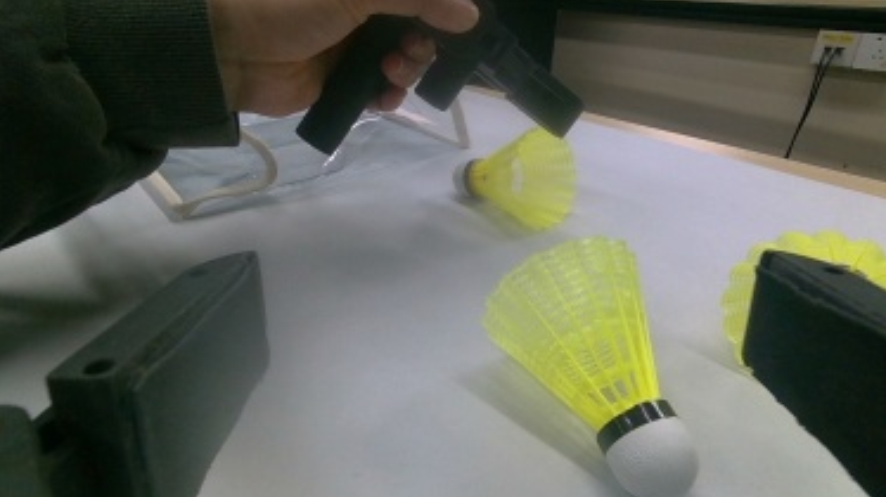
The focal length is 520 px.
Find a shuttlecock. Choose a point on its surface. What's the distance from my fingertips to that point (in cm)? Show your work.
Where the fingertips would meet: pixel (499, 266), depth ≈ 11.2 cm
Shuttlecock: pixel (522, 178), depth ≈ 35.1 cm
Forward = object depth - fingertip depth = 35.1 - 11.2 = 23.9 cm
Right of the fingertips ≈ 3.4 cm
Down from the fingertips ≈ -4.6 cm
Distance = √(forward² + right² + down²) = √(23.9² + 3.4² + (-4.6)²) = 24.6 cm
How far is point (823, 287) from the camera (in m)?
0.08
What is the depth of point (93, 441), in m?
0.06
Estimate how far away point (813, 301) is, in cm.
7.5
